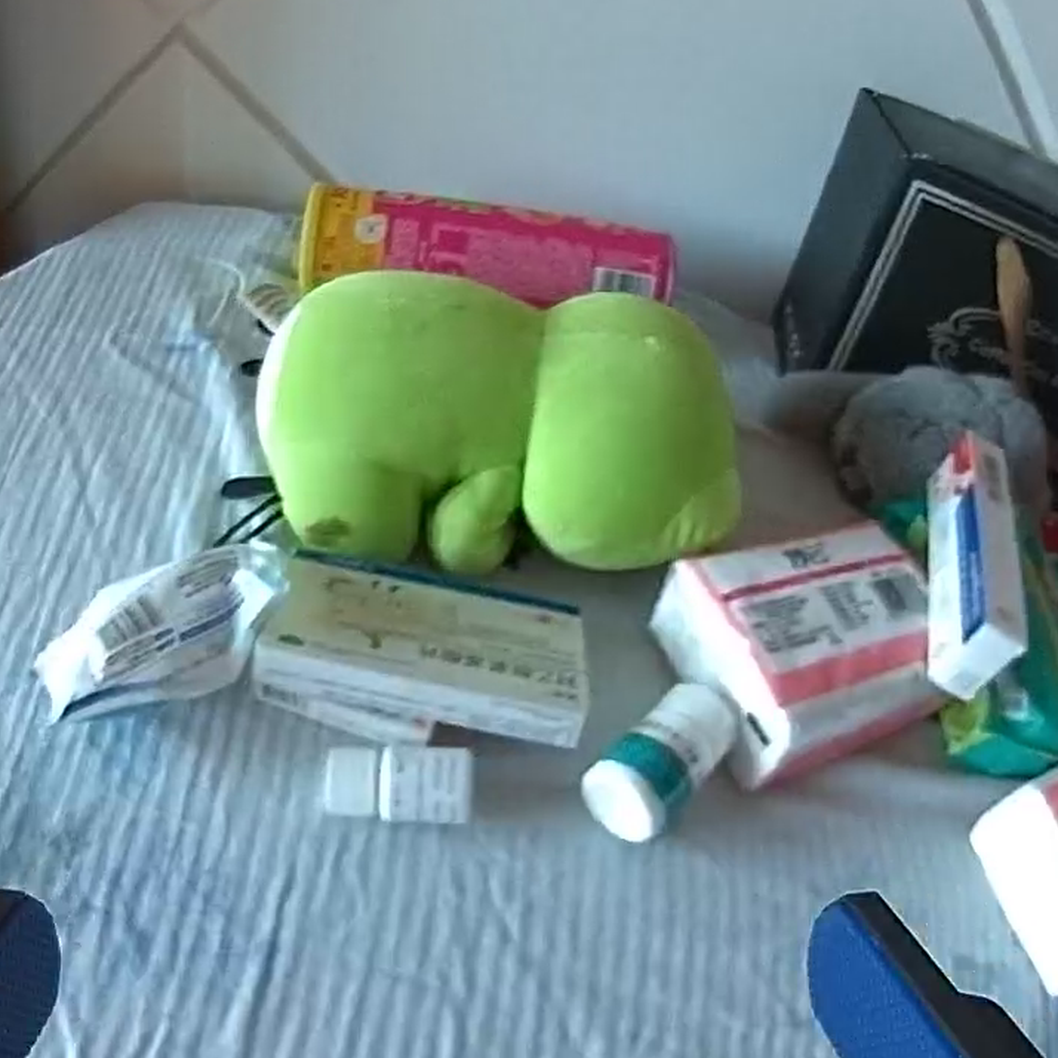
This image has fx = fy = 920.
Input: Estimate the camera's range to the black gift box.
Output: 413 mm
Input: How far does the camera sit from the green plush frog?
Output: 348 mm
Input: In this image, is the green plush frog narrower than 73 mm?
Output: No
